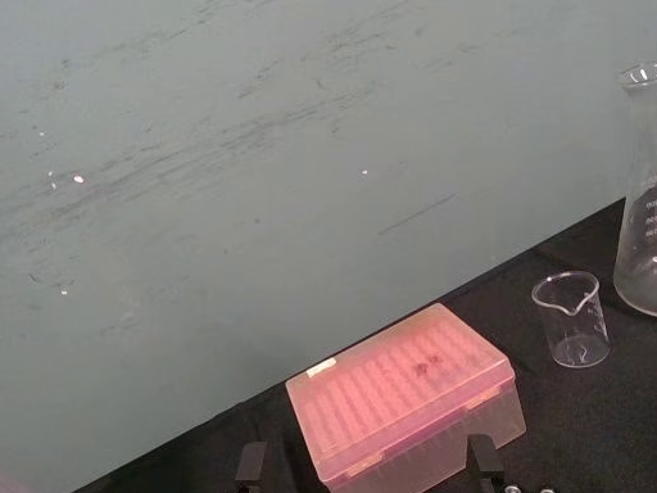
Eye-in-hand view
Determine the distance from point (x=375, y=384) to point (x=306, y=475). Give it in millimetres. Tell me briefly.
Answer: In the real scene, point (x=375, y=384) and point (x=306, y=475) are separated by 85 millimetres, point to point.
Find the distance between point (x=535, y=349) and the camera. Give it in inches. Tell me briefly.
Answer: Point (x=535, y=349) sits 13.3 inches from the camera.
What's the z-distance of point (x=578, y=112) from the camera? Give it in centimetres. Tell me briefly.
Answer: The z-distance from the camera to point (x=578, y=112) is 70.6 centimetres.
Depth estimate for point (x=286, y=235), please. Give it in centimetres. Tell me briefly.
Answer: The range from the camera to point (x=286, y=235) is 63.8 centimetres.
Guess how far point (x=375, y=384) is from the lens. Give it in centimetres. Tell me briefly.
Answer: In this image, the depth of point (x=375, y=384) is roughly 29.9 centimetres.
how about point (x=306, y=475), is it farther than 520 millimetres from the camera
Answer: Nope
